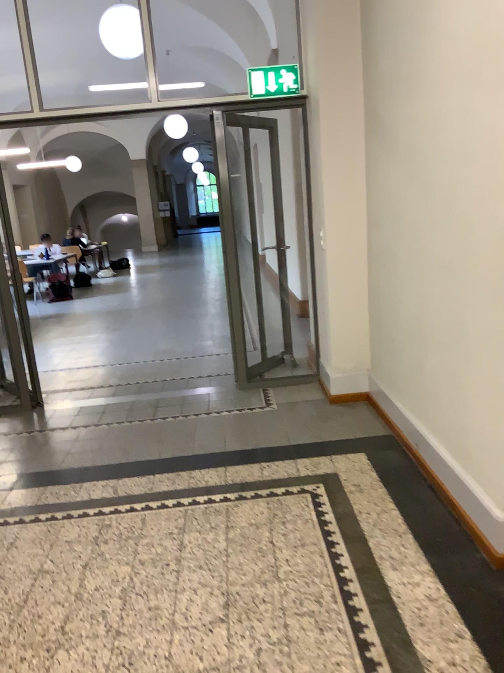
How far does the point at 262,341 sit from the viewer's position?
15.9 feet

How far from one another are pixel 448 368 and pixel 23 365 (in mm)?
3281

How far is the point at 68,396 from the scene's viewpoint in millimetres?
4523

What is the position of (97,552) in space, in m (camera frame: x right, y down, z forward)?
(-0.68, 0.99, 2.47)

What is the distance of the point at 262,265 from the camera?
436cm

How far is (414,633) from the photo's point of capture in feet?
6.13

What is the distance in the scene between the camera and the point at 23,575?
2348mm

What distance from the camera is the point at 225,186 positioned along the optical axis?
13.6 feet

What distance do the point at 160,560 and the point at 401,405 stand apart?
1.66 meters

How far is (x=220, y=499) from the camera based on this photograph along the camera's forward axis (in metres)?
2.82

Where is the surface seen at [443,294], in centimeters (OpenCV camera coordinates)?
(87, -16, 253)

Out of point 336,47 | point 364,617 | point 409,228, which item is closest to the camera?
point 364,617

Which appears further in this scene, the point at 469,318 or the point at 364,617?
the point at 469,318

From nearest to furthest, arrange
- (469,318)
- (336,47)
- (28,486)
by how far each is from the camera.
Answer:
(469,318) → (28,486) → (336,47)

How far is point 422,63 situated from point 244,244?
2.04m

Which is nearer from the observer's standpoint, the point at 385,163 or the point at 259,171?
the point at 385,163

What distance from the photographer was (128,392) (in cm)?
457

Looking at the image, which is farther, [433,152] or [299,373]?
[299,373]

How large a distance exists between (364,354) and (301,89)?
196cm

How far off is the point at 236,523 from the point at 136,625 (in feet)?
2.30

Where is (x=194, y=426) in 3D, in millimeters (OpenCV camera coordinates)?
(-386, 659, 3803)

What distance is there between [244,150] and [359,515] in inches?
107

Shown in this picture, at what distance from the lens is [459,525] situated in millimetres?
2418
